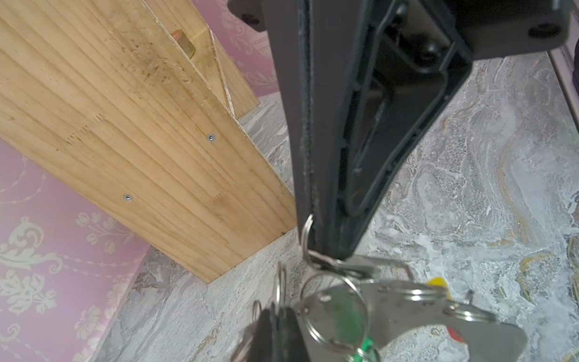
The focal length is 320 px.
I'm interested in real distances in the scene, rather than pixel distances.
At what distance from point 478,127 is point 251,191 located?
1.092 feet

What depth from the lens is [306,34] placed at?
8.9cm

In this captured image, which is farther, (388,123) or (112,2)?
(112,2)

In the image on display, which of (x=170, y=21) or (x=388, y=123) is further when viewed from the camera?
(x=170, y=21)

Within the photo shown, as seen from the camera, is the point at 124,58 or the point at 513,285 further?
the point at 513,285

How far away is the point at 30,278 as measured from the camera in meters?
0.523

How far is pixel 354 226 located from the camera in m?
0.102

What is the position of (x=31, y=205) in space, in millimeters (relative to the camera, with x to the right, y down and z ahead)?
(-434, 36, 525)

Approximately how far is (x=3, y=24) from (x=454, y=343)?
0.501 metres

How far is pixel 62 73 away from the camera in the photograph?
29.2 centimetres

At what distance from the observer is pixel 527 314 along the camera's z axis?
322 millimetres

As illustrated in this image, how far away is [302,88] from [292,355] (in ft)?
0.209

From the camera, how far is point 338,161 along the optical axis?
0.288ft

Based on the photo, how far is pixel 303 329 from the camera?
0.108 m

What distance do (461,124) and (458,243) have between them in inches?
6.93

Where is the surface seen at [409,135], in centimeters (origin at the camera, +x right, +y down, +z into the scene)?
(3.9, -1.5, 10.5)

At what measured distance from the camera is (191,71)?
32.6cm

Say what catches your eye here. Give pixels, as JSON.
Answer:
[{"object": "keyring", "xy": [487, 349]}]
